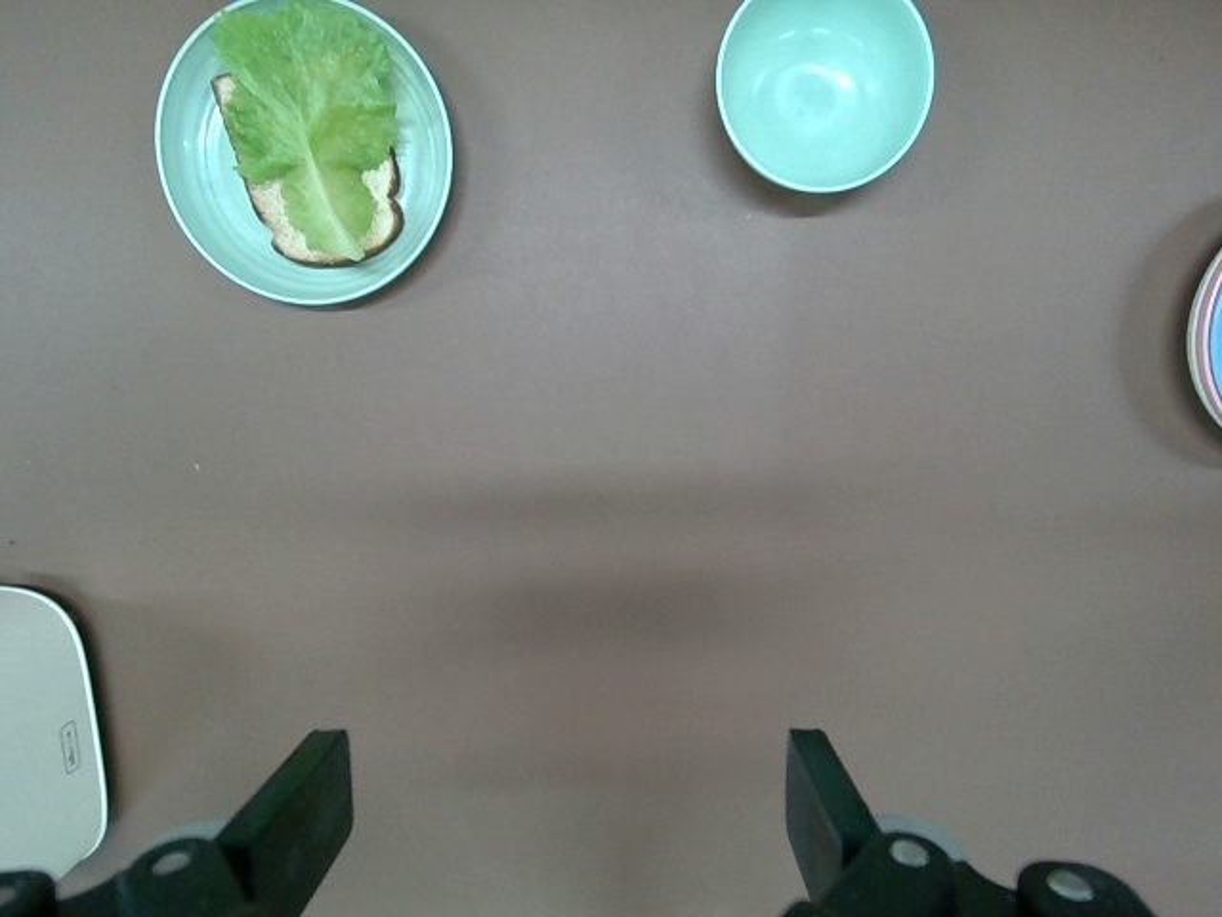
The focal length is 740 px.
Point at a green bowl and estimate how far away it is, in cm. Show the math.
Pixel: (825, 81)
Edges: (716, 96), (932, 96)
Size in the image = 932 - 716 = 216 px
True size ≈ 13.2 cm
Depth = focal length × true size / size in the image = 740 × 13.2 / 216 = 45.2 cm
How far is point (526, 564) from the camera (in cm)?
55.9
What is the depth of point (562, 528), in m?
0.55
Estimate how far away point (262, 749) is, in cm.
58.9
